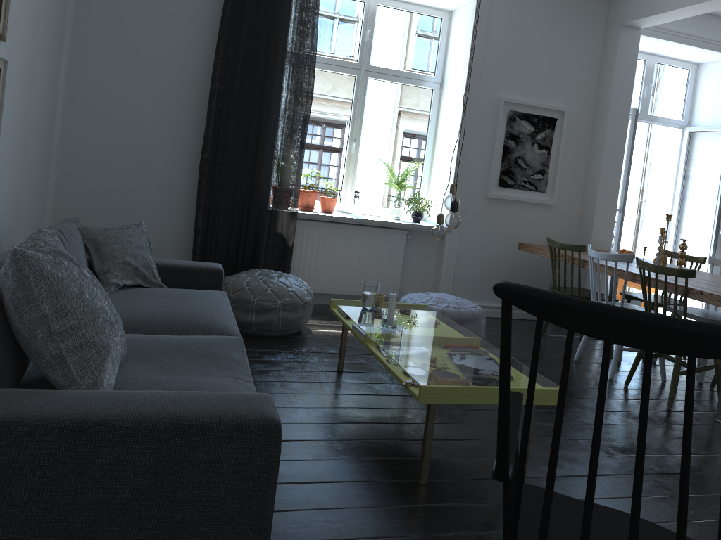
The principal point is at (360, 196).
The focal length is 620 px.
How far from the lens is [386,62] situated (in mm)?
5662

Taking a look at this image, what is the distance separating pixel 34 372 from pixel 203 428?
31.4 inches

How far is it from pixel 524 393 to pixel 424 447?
43cm

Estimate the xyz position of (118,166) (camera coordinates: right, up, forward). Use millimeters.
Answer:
(-1804, 223, 4625)

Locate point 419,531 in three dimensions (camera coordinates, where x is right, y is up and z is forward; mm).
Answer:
(191, -1094, 2018)

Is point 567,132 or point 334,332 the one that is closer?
point 334,332

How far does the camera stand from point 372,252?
5.25 metres

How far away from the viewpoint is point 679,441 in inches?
122

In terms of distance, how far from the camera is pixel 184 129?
15.5 feet

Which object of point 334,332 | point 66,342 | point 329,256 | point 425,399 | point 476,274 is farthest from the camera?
point 476,274

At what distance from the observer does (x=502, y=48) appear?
5.44m

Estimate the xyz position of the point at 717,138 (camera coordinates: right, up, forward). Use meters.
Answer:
(9.04, 1.47, 15.68)

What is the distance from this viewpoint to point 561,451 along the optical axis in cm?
281

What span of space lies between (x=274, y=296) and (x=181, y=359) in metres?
1.76

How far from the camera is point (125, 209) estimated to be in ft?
15.3

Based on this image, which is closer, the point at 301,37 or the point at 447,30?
the point at 301,37

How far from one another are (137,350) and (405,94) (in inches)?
156

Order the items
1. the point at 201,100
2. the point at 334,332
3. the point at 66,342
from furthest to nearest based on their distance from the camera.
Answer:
1. the point at 201,100
2. the point at 334,332
3. the point at 66,342

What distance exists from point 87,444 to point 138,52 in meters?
3.71

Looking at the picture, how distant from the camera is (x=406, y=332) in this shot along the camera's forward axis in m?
8.05

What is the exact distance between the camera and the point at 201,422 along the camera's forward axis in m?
1.52

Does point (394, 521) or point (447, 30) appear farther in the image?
point (447, 30)

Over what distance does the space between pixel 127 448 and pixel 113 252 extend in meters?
1.93
